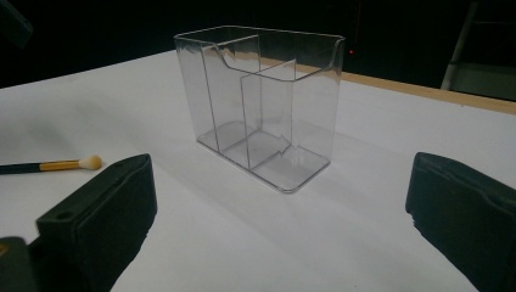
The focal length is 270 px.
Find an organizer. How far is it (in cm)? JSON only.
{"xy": [251, 83], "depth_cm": 17.1}
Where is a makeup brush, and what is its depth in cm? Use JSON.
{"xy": [91, 162], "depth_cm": 23.2}
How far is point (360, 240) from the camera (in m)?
0.160
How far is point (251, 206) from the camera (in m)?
0.189
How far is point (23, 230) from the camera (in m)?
0.180
